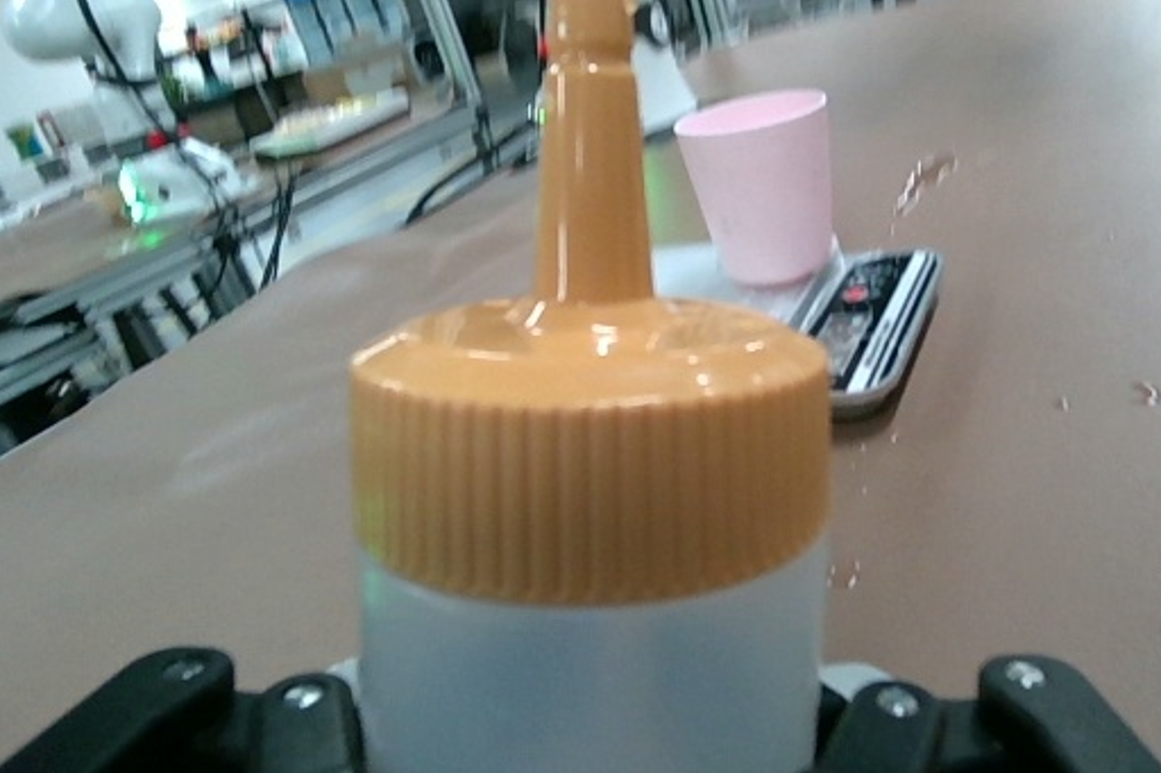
<question>In this picture, how far from the camera is the orange cap? Give it in millimeters.</question>
<answer>80 millimetres from the camera.</answer>
<question>Is the cup more than 100 millimetres in width? Reply YES or NO.</question>
<answer>NO</answer>
<question>Roughly how far is the cup at pixel (758, 153) from the orange cap at pixel (592, 438) in the actual scene? Give it in millimeters.</question>
<answer>Around 331 millimetres.</answer>
